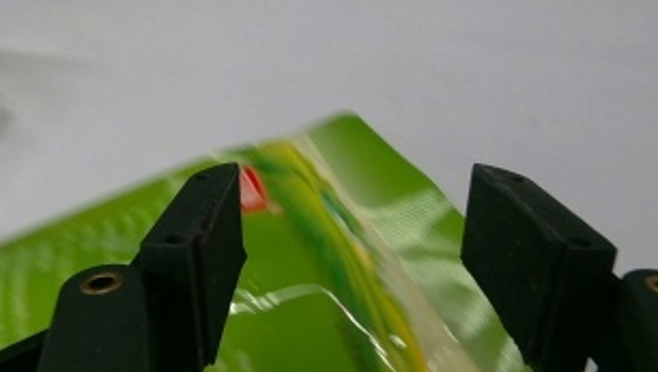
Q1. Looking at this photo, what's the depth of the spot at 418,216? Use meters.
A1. 0.186

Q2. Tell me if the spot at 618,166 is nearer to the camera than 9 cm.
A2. No.

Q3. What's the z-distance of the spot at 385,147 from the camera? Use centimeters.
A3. 21.8

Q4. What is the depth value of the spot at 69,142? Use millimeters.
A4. 248

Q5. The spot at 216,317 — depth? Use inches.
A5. 3.2

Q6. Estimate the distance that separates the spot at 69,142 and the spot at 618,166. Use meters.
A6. 0.271

